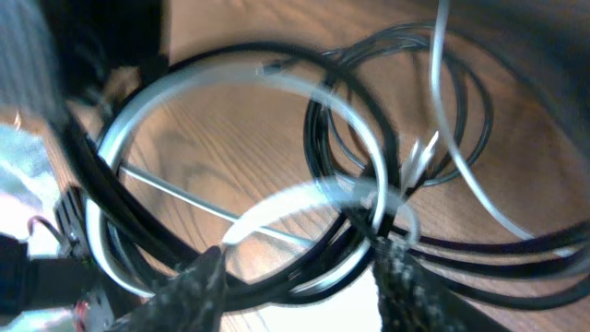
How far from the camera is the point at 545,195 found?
179 millimetres

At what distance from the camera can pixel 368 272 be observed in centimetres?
22.2

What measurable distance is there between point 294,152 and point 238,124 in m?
0.089

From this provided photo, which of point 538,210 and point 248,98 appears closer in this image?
point 538,210

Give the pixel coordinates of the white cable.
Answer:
(277, 207)

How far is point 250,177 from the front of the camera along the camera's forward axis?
31.0 centimetres

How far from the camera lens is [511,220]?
7.25 inches

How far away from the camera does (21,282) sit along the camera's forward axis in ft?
1.072

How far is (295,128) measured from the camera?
295mm

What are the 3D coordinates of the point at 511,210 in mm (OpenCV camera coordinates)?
(137, 29, 185)

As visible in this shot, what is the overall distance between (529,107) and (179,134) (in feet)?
1.204

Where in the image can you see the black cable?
(318,138)

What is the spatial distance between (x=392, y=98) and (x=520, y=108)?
8.8cm

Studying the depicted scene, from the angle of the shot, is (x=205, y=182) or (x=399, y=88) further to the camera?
(x=205, y=182)

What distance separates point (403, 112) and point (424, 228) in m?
0.091

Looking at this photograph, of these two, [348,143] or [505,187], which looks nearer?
[505,187]

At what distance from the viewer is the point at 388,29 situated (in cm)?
26.7

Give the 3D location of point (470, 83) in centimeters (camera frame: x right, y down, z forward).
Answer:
(13.1, -6.0, 21.8)

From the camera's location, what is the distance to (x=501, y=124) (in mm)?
200
